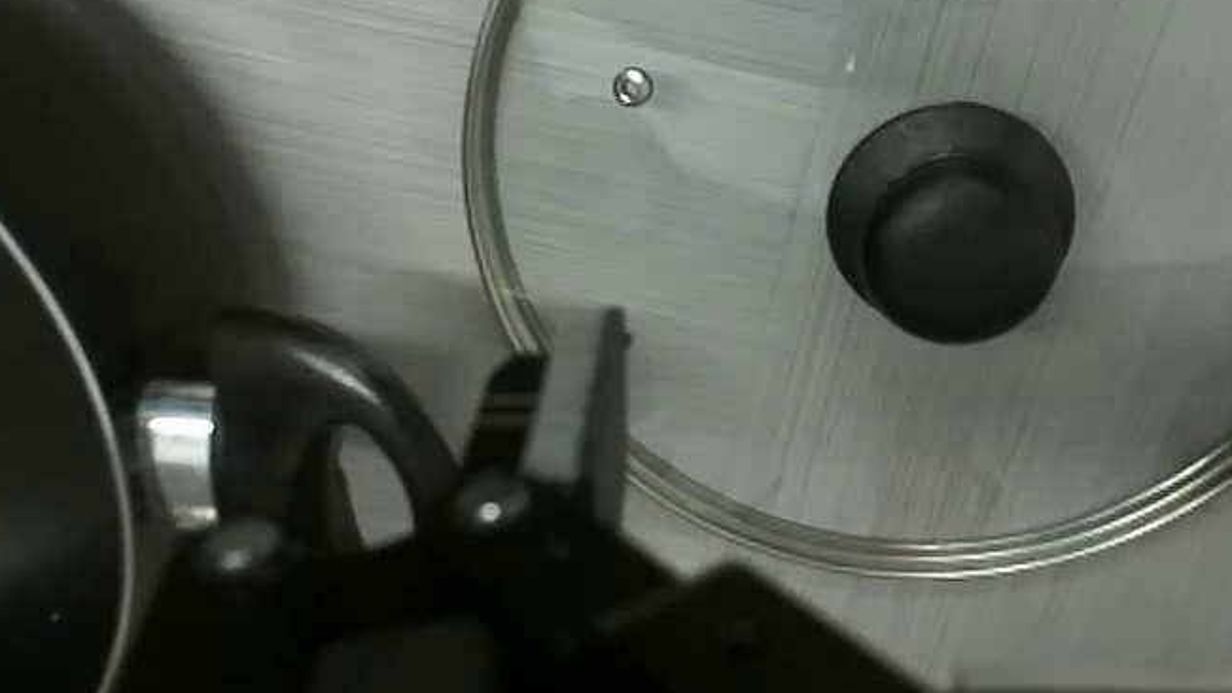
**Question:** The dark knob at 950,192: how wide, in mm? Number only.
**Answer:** 60

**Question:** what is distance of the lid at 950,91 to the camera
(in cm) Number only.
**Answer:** 36.4

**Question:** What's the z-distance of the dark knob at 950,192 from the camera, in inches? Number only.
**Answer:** 13.0

